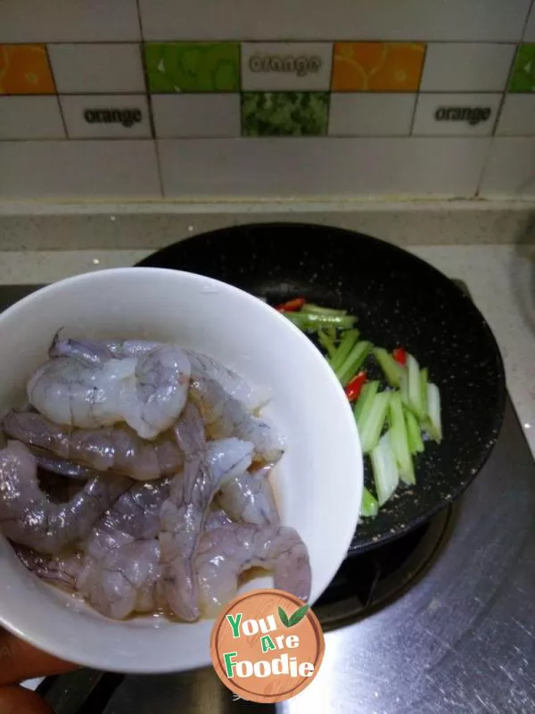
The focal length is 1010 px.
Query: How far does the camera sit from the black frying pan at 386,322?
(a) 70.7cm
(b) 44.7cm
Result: a
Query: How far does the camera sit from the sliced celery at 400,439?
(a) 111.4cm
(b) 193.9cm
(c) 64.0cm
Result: c
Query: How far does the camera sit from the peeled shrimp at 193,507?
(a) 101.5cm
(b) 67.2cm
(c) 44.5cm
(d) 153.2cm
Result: c
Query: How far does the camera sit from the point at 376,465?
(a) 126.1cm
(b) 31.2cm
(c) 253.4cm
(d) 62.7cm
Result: d
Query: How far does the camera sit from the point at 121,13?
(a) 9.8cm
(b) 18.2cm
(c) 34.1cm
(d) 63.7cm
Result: d
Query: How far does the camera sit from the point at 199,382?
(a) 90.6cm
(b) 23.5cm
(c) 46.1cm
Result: c
